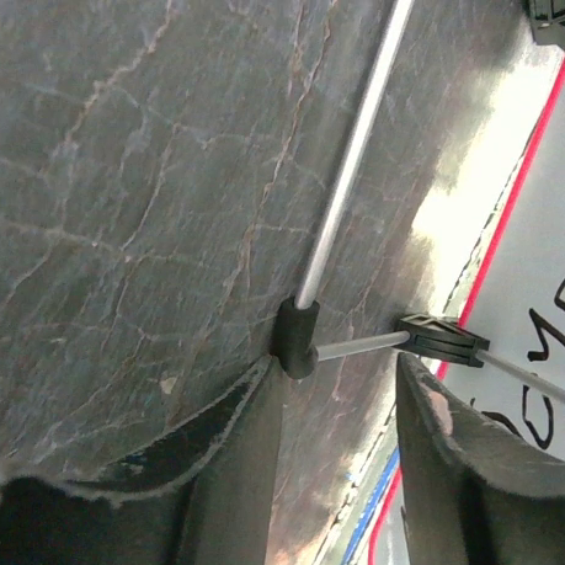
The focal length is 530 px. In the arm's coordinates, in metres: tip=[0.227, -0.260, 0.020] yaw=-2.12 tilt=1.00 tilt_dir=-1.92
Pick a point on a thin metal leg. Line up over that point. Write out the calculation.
Thin metal leg: at (309, 273)
Spot straight below the gripper: (306, 349)
Gap right in the image: about 0.009 m
Gap up in the image: about 0.020 m
Image right, in the arm's axes = (cos(yaw), sin(yaw)) = (cos(-2.12), sin(-2.12)) = (-0.522, -0.853)
Image up, in the arm's axes = (-sin(yaw), cos(yaw)) = (0.853, -0.522)
Move = gap right * image right + gap up * image up = 0.009 * (-0.522, -0.853) + 0.020 * (0.853, -0.522) = (0.012, -0.018) m
Goal = tip + move = (0.227, -0.260) + (0.012, -0.018) = (0.239, -0.278) m
Distance to move = sqrt(0.012^2 + (-0.018)^2) = 0.022 m
Lined up already (within 0.02 m)? 0.022 >= 0.02, so no
